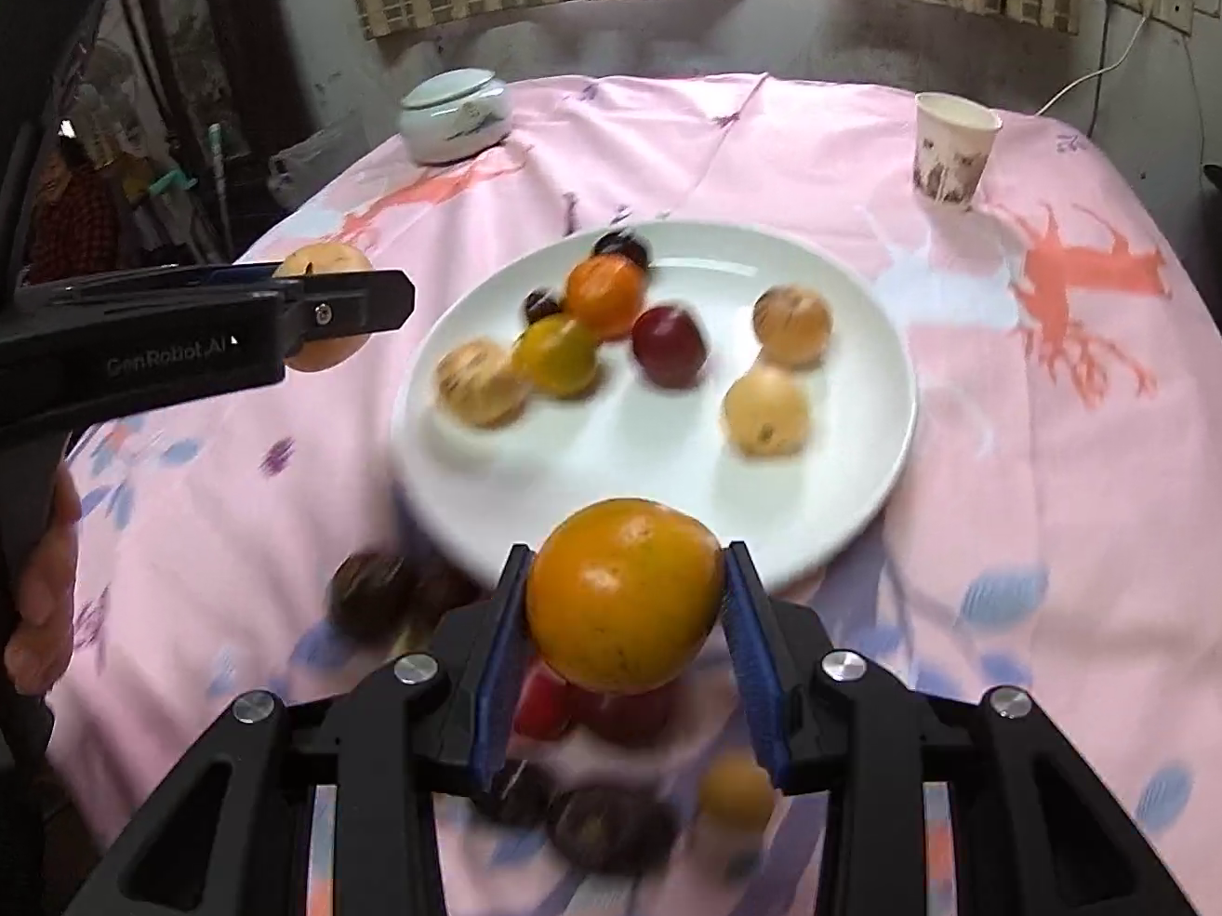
Q: If the white ceramic jar stays put and the dark purple-brown round fruit at pixel x=668, y=342 is nudged so they separate, which way is the dark purple-brown round fruit at pixel x=668, y=342 nudged, left or right, as the camera sees it?
A. right B. left
A: A.
Q: If y increases upward from the bottom of the image, is the y of the dark purple-brown round fruit at pixel x=668, y=342 minus the y of the white ceramic jar negative or positive?
A. negative B. positive
A: A.
Q: After a left-right flip of the image, is the white ceramic jar to the left or right of the dark purple-brown round fruit at pixel x=668, y=342?
A. right B. left
A: A.
Q: If a horizontal line swept down the image from its top edge, which would it touch first, the dark purple-brown round fruit at pixel x=668, y=342 or the white ceramic jar?
A. the dark purple-brown round fruit B. the white ceramic jar
A: B.
